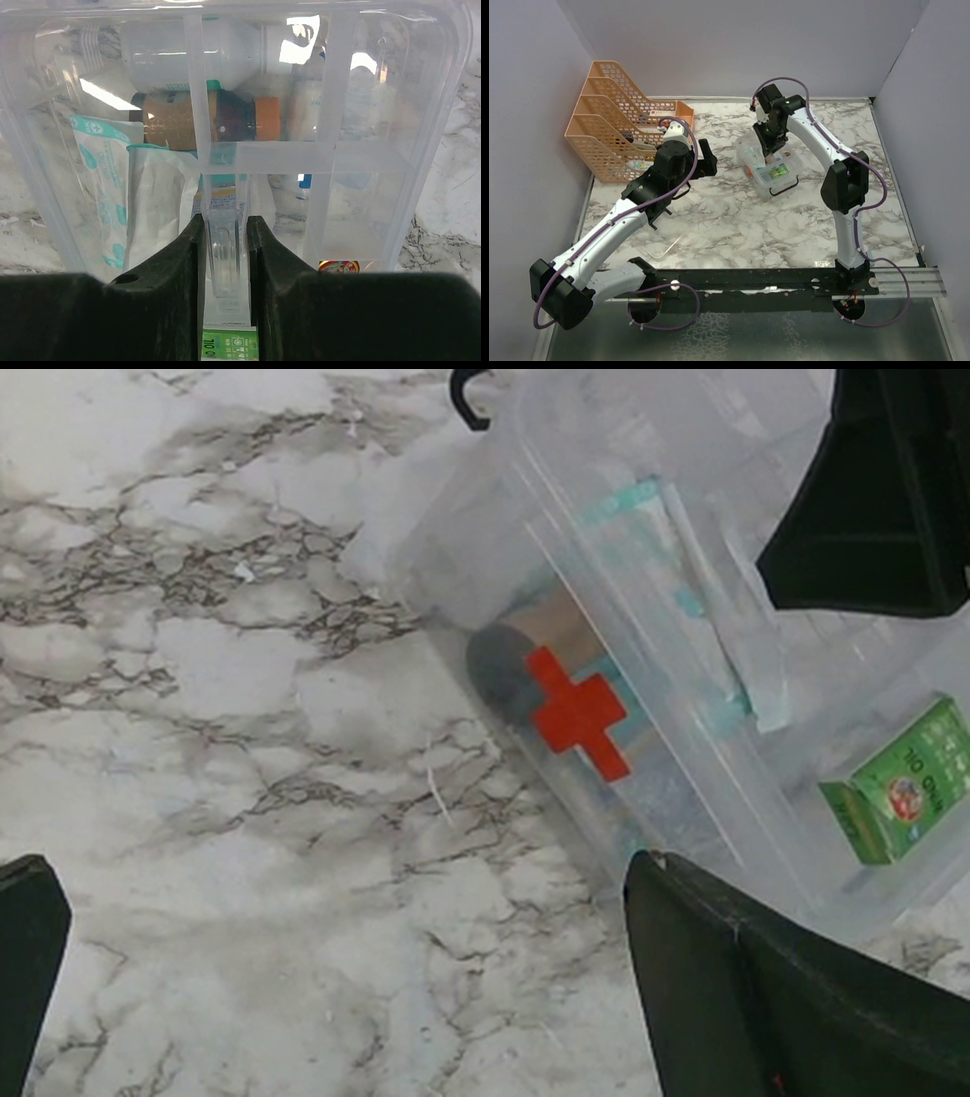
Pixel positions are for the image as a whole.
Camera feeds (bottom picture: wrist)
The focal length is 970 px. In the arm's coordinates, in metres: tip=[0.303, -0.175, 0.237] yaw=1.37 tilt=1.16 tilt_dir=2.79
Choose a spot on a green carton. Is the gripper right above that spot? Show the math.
Green carton: pixel (906, 784)
Where the gripper would land: (163, 954)
Gap right in the picture: about 0.225 m
Gap up in the picture: about 0.052 m
Picture right, in the arm's axes = (cos(yaw), sin(yaw)) = (cos(1.37), sin(1.37)) = (0.199, 0.980)
Picture up, in the arm's axes = (-sin(yaw), cos(yaw)) = (-0.980, 0.199)
Move = gap right * picture right + gap up * picture up = 0.225 * (0.199, 0.980) + 0.052 * (-0.980, 0.199) = (-0.006, 0.231) m
New position = tip + move = (0.303, -0.175) + (-0.006, 0.231) = (0.297, 0.056) m
Length of the move = sqrt((-0.006)^2 + 0.231^2) = 0.231 m
Lined up (within 0.02 m)? 0.231 >= 0.02, so no
